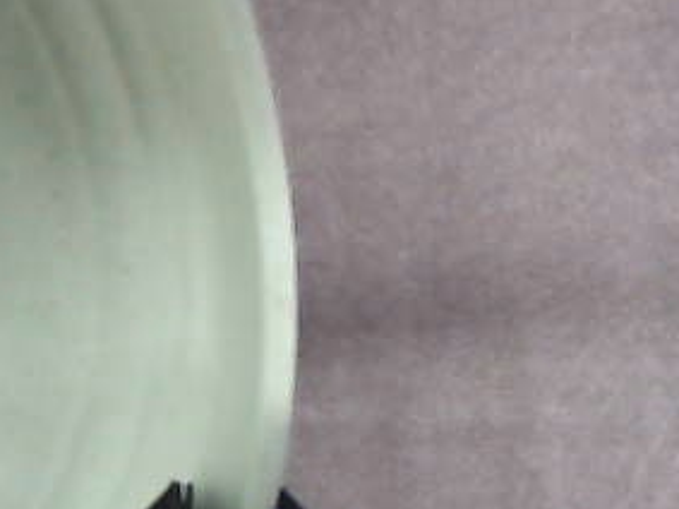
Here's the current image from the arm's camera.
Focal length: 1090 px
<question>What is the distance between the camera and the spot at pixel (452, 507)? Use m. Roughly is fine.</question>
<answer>around 0.30 m</answer>
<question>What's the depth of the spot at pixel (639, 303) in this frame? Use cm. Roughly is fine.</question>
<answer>around 28 cm</answer>
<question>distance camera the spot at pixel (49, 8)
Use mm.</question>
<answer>around 153 mm</answer>
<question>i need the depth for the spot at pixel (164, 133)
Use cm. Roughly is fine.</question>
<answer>around 15 cm</answer>
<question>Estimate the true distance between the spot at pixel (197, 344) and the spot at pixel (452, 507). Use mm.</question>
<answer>around 169 mm</answer>
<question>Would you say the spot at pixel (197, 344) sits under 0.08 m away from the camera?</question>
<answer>no</answer>
